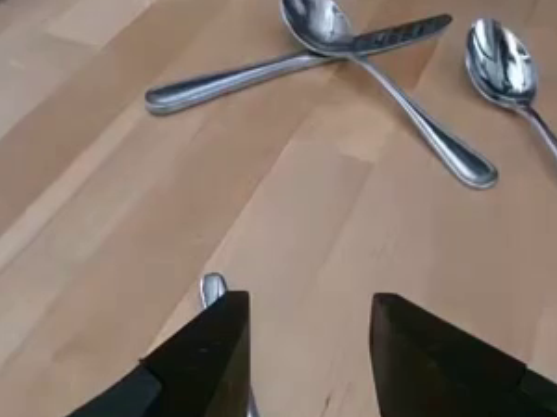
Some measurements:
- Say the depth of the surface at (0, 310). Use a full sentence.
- The estimated depth of the surface at (0, 310) from the camera is 24.8 centimetres.
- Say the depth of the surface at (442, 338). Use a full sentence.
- The estimated depth of the surface at (442, 338) from the camera is 8.4 centimetres.
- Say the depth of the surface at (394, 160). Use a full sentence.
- The estimated depth of the surface at (394, 160) from the camera is 32.0 centimetres.
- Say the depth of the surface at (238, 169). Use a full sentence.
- The estimated depth of the surface at (238, 169) from the camera is 31.1 centimetres.
